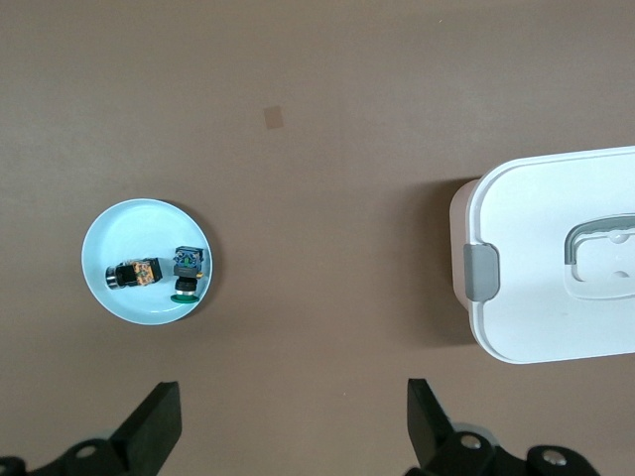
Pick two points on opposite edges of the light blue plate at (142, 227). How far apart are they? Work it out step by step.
Physical size ≈ 18.1 cm
Edges: (103, 305), (190, 218)
Size in the image = sqrt((190 - 103)^2 + (305 - 218)^2) = 123 px
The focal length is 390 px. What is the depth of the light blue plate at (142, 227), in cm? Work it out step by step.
Depth = focal length * physical size / size in the image = 390 * 18.1 / 123 = 57.4 cm
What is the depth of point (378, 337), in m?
0.589
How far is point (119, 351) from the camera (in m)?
0.584
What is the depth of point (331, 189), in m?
0.554
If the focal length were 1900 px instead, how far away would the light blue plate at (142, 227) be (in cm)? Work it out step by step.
Depth = focal length * physical size / size in the image = 1900 * 18.1 / 123 = 279.6 cm
